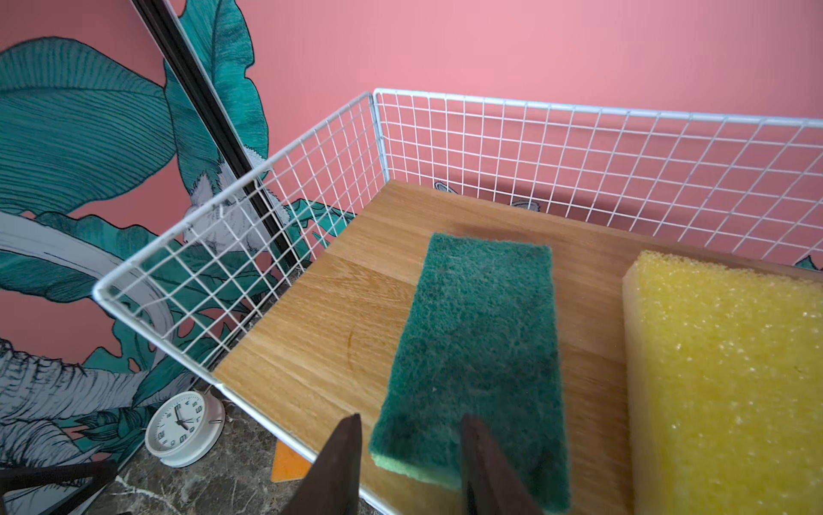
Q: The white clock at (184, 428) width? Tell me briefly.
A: About 4.8 inches.
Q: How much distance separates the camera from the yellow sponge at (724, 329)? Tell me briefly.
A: Its depth is about 4.7 inches.
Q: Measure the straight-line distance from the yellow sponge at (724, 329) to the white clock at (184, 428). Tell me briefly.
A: I get 27.9 inches.
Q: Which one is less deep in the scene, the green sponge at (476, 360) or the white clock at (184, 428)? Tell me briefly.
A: I'd say the green sponge.
